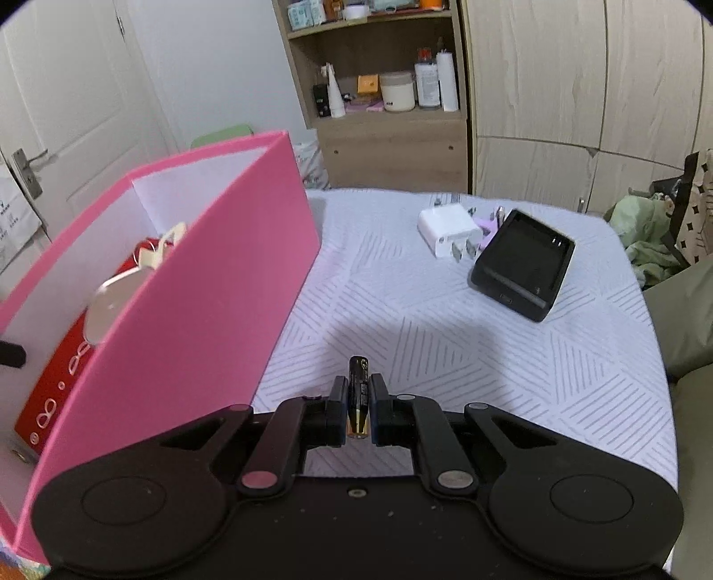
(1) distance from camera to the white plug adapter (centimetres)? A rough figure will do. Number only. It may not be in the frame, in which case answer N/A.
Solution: 26
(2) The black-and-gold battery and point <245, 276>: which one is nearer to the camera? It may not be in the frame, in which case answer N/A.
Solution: black-and-gold battery
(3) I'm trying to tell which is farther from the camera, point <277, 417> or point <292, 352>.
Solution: point <292, 352>
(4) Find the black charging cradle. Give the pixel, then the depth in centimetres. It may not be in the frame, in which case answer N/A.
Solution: <526, 263>, 22 cm
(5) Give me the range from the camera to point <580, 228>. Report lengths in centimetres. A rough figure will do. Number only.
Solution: 27
